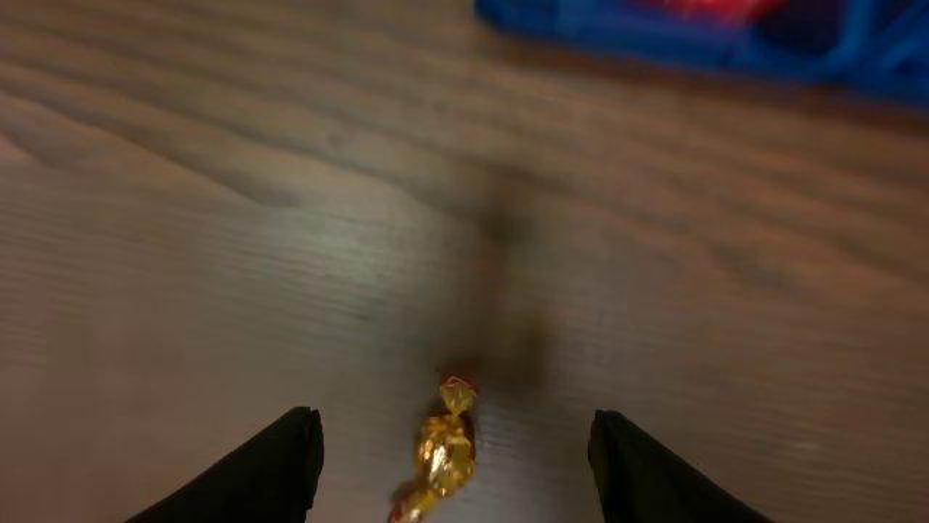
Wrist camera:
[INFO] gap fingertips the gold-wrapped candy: 9cm
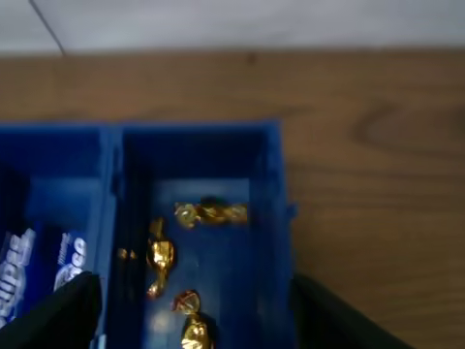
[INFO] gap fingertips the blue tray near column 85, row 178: 18cm
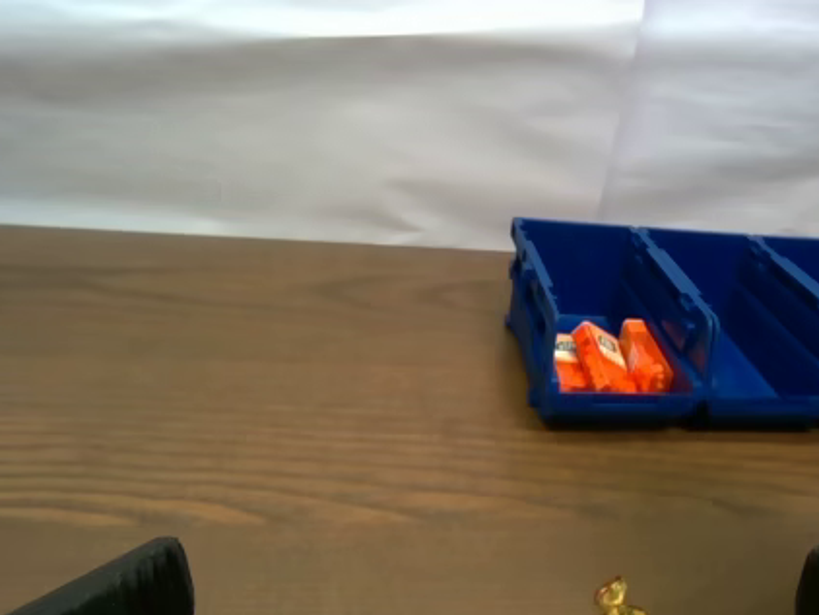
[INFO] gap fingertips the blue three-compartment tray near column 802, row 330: 40cm
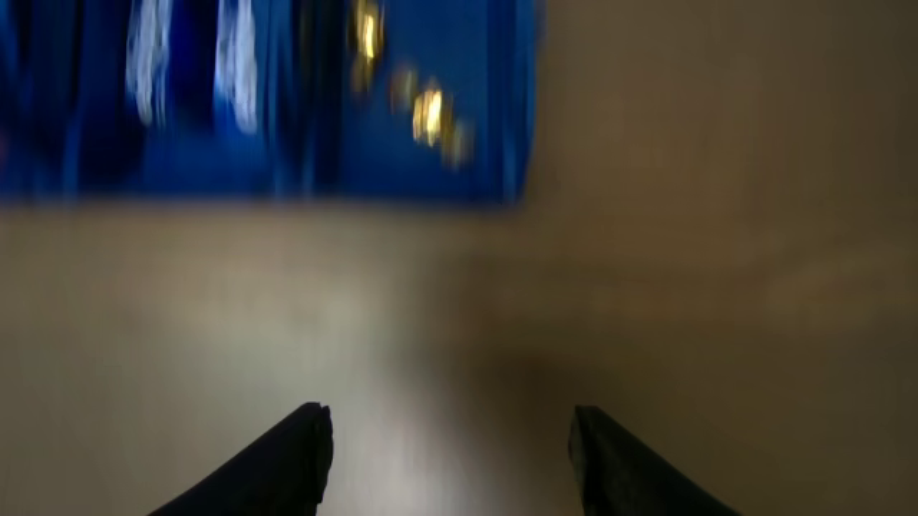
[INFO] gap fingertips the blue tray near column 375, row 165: 18cm
